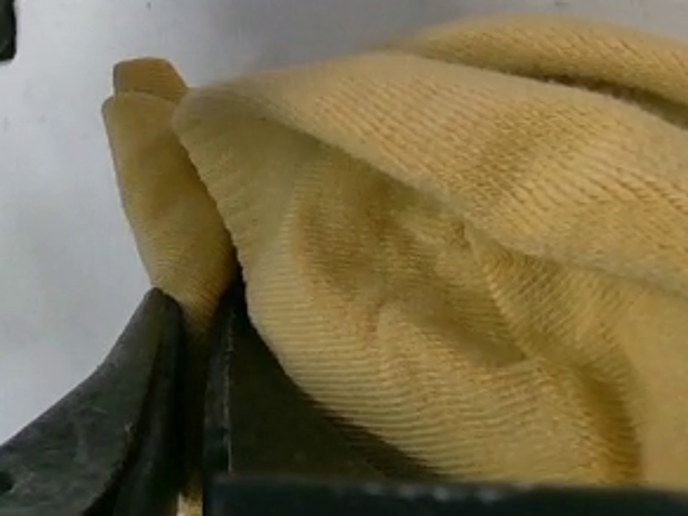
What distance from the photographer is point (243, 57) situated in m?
0.155

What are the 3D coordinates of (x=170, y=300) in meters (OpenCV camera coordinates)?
(-0.025, 0.006, 0.134)

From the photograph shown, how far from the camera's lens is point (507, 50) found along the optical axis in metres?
0.093

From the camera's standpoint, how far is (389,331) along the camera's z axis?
4.00 inches

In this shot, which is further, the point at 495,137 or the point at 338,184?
the point at 338,184

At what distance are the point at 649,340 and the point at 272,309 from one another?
0.045 meters

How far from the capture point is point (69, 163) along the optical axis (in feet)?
0.748

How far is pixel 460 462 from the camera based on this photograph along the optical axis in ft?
0.319

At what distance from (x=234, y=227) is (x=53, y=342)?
0.476 ft

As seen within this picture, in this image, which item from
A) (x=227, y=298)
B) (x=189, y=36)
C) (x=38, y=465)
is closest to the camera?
(x=38, y=465)

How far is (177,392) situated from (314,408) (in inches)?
0.58

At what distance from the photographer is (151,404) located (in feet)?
0.312

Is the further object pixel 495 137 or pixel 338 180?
pixel 338 180

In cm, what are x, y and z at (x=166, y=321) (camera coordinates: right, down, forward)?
(-2.4, 0.8, 12.3)

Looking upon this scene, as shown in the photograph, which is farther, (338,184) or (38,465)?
(338,184)

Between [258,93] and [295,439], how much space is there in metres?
0.041

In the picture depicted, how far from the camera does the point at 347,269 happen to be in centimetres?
10.7

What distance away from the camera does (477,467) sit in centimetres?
9.6

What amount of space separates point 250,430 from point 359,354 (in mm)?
18

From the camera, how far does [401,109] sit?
0.295 feet

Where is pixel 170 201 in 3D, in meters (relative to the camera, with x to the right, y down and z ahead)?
(-0.025, -0.008, 0.134)

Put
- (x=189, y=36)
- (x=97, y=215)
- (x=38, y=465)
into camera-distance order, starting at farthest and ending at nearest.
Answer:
(x=97, y=215) → (x=189, y=36) → (x=38, y=465)
